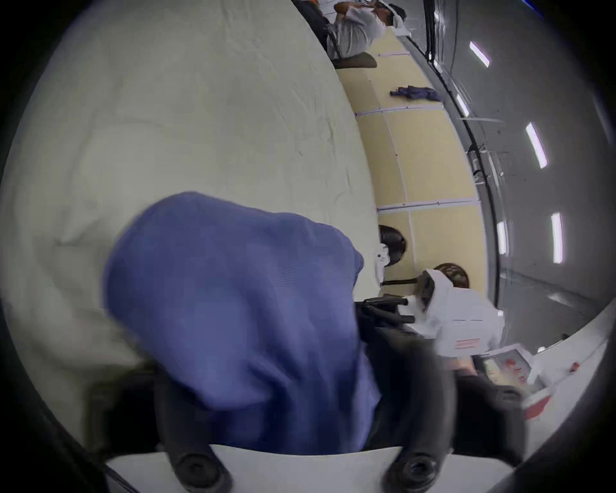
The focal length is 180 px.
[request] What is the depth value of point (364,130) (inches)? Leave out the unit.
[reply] 55.3
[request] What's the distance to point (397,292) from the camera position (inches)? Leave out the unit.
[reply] 52.0
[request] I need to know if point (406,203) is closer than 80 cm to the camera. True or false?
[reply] False.
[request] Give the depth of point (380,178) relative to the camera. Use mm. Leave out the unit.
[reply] 1373
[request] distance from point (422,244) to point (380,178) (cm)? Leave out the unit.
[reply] 63.4
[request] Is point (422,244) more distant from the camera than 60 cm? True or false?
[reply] True.
